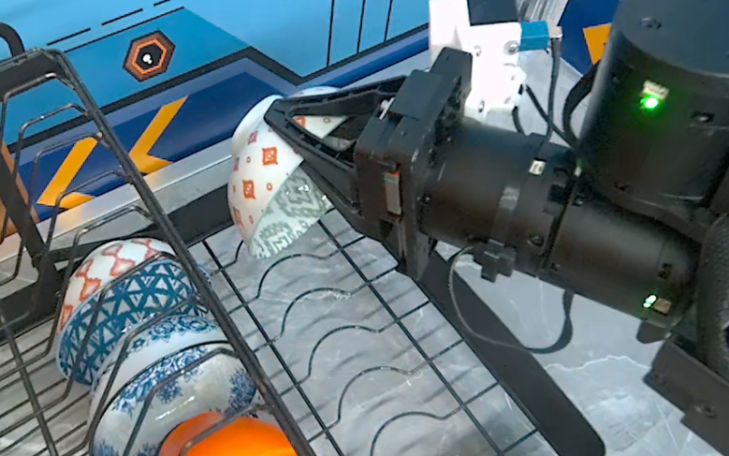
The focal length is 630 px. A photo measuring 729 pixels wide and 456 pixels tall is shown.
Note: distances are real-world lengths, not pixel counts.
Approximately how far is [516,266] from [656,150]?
8.5 centimetres

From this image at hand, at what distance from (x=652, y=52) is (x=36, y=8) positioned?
0.388m

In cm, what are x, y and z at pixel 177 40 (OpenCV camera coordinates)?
(-16.3, -15.0, 50.9)

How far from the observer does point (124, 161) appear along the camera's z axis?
0.261 metres

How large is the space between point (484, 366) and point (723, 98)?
304 millimetres

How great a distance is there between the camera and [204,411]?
390 mm

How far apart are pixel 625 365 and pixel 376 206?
30.8cm

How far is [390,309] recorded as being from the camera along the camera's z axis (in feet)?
1.656

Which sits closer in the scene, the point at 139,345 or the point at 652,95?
the point at 652,95

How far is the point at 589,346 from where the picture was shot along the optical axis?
1.760 feet

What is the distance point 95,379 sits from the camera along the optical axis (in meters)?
0.359

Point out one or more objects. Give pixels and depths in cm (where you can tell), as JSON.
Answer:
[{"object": "pale green patterned bowl", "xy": [266, 193], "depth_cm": 34.7}, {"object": "black wire dish rack", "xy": [450, 378]}]

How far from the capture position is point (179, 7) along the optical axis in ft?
1.597

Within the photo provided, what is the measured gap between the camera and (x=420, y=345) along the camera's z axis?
491mm

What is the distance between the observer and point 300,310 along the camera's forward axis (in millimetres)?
499

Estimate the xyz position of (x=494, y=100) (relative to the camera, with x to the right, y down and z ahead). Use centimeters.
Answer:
(6.0, -6.1, 33.4)

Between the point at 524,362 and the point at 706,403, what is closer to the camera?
the point at 706,403

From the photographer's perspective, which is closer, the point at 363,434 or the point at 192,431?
the point at 192,431
